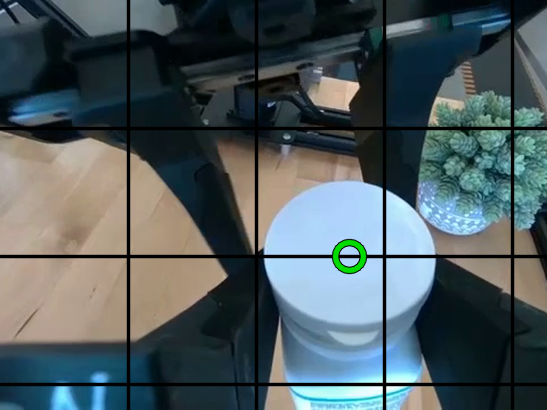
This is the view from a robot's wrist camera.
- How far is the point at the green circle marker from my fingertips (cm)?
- Something like 3 cm.
